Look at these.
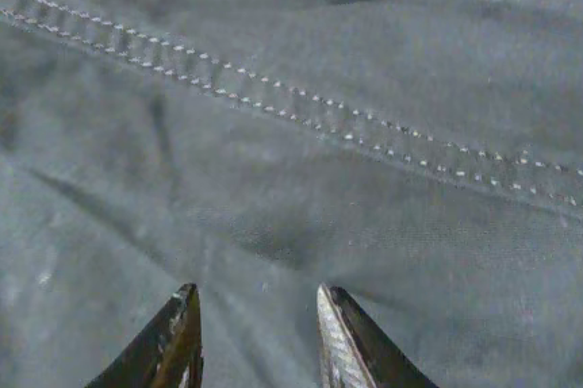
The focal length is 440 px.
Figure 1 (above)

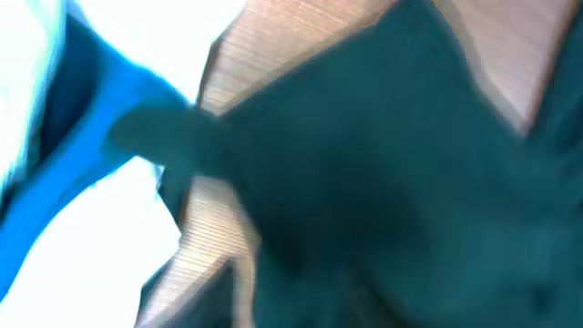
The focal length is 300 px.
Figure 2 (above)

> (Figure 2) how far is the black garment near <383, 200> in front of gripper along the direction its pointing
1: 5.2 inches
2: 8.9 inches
1
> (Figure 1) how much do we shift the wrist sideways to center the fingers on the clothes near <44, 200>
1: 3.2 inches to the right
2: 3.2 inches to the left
2
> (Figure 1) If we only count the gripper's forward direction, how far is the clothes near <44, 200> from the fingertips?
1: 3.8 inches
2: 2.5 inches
2
